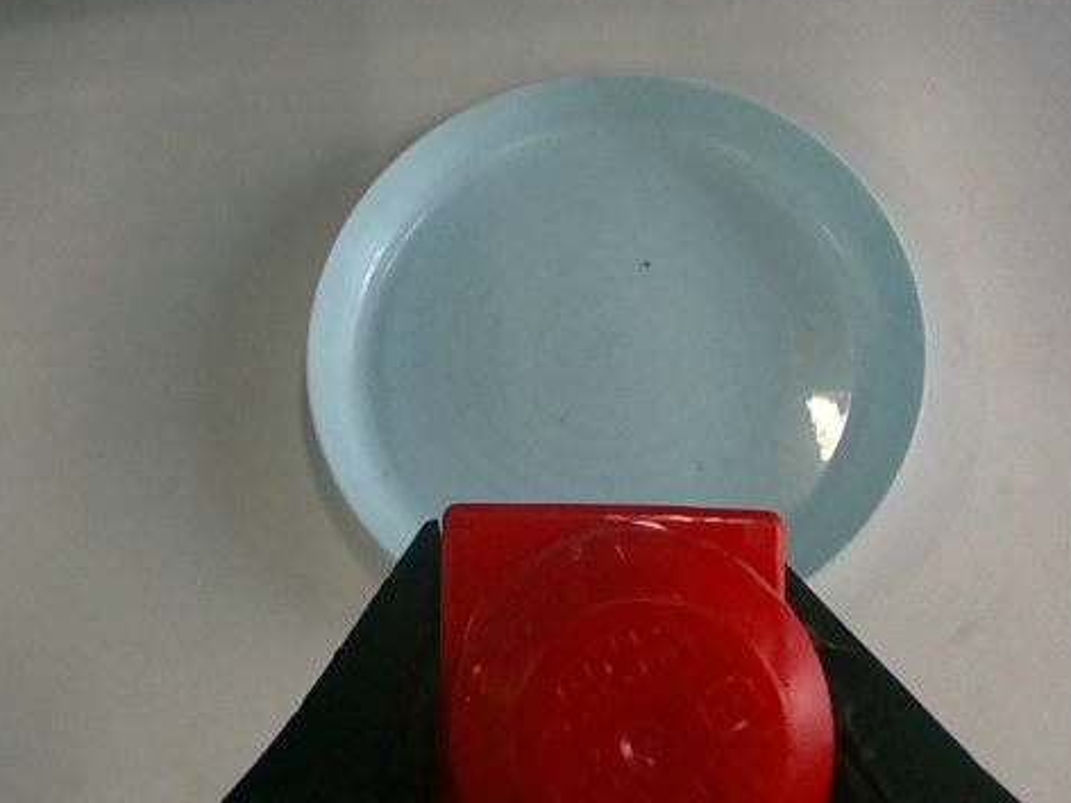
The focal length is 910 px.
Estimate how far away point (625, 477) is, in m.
0.270
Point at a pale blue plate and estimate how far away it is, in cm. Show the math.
Position in the image: (613, 320)
Endpoints: (310, 309), (925, 333)
Apparent span = sqrt((925 - 310)^2 + (333 - 309)^2) = 615 px
True span: about 18.7 cm
Distance from the camera = focal length * true span / apparent span = 910 * 18.7 / 615 = 27.7 cm
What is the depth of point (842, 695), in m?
0.072
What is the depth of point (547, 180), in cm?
31.2
